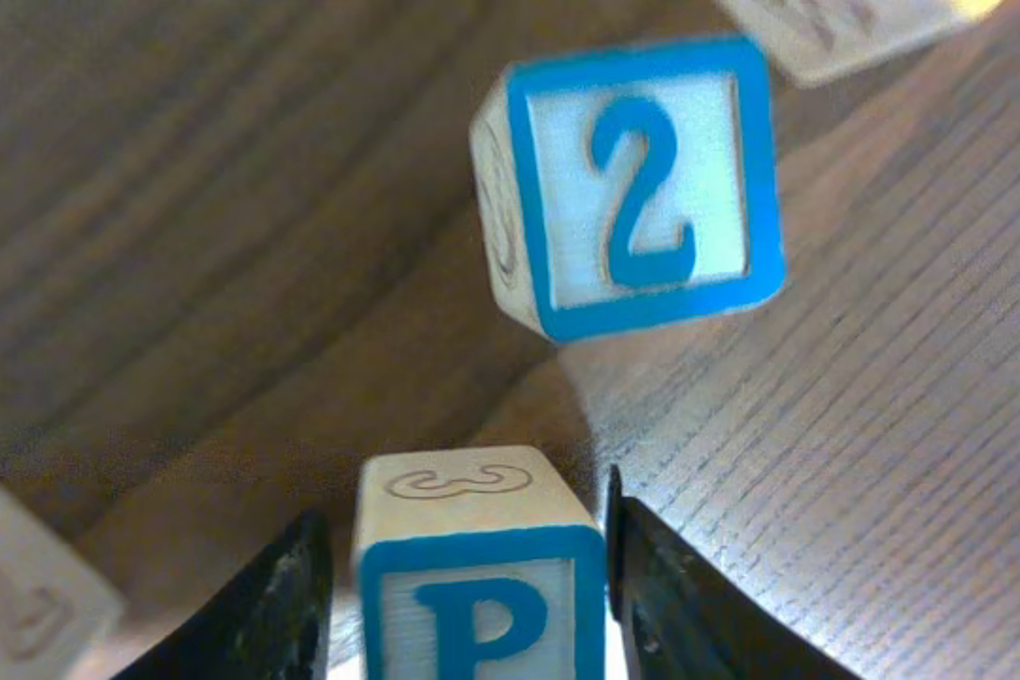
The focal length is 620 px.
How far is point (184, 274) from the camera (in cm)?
9.1
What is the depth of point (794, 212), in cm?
10.1
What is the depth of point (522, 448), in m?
0.10
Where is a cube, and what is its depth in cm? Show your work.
Position in the image: (476, 541)
Edges: (356, 562), (603, 562)
Span in the image = 603 - 356 = 247 px
Real span ≈ 3.0 cm
Depth = focal length × real span / span in the image = 620 × 3.0 / 247 = 7.5 cm
